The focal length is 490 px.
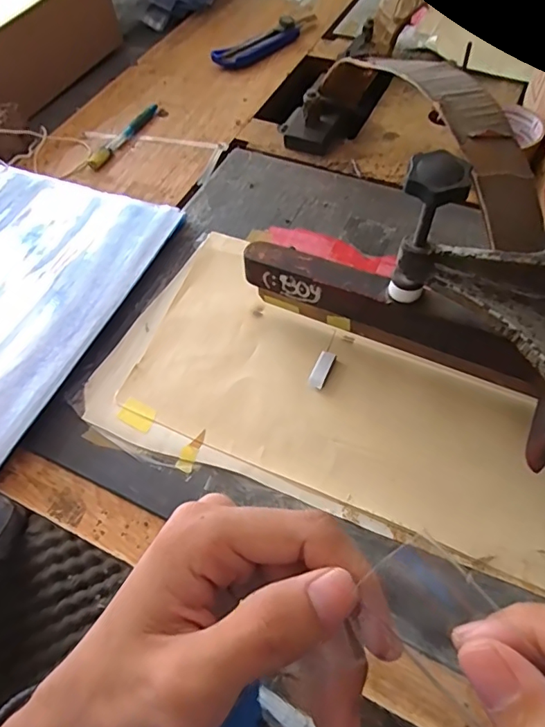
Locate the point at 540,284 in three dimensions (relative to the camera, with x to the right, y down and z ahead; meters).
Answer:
(0.156, -0.046, 0.287)

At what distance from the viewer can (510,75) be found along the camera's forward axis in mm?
640

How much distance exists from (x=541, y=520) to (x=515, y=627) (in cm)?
21.9

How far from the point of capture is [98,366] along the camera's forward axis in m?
0.417

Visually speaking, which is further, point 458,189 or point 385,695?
point 385,695

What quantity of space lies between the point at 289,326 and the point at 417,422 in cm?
13.3

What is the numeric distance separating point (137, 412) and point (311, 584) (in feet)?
0.888

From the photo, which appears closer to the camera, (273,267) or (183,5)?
(273,267)

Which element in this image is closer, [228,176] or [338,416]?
[338,416]

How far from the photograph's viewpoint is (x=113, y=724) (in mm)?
148

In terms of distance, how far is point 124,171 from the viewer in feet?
1.902

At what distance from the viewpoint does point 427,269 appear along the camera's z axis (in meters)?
0.311

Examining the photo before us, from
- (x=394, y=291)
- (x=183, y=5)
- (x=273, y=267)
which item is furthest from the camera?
(x=183, y=5)

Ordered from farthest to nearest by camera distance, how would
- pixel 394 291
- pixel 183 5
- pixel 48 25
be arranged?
pixel 183 5
pixel 48 25
pixel 394 291

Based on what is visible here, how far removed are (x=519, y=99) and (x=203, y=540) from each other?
0.679m

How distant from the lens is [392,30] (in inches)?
23.57

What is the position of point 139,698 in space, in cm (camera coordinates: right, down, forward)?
(-3.8, 9.6, 14.1)

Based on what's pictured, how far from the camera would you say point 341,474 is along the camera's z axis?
1.151 ft

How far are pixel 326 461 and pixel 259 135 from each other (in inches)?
16.81

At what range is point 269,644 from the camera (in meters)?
0.132

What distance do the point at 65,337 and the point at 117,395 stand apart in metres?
0.070

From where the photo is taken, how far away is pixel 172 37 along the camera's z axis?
0.766 metres

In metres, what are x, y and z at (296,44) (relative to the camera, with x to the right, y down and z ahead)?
(0.034, -0.461, 0.714)
